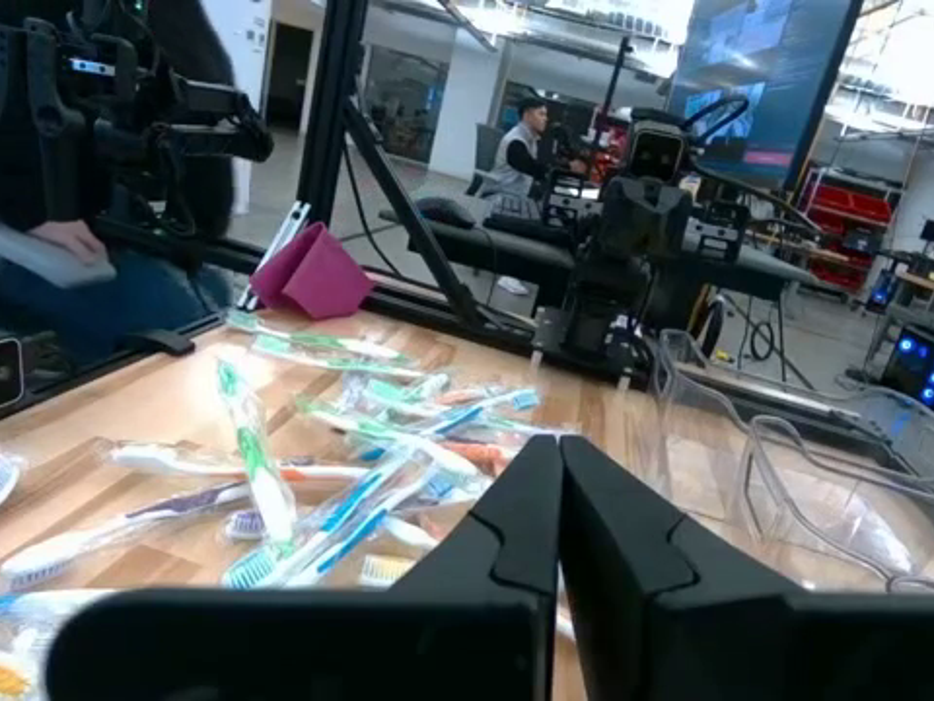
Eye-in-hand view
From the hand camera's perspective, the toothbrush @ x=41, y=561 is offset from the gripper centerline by 136 millimetres down.
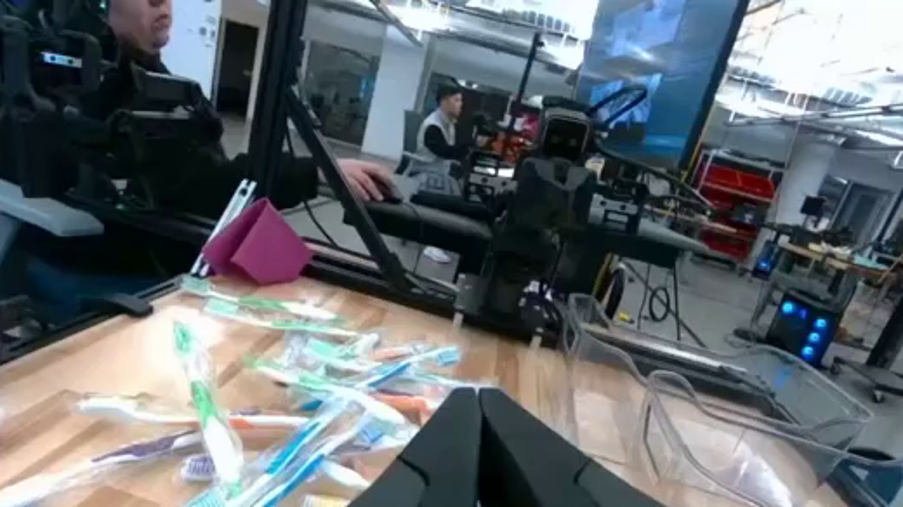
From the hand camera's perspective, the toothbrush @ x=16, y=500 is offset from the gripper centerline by 136 millimetres down.
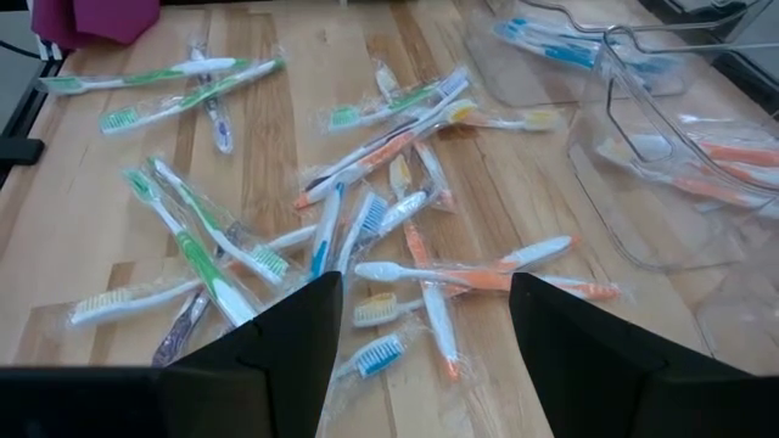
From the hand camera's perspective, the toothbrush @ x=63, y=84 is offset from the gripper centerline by 46 millimetres up.
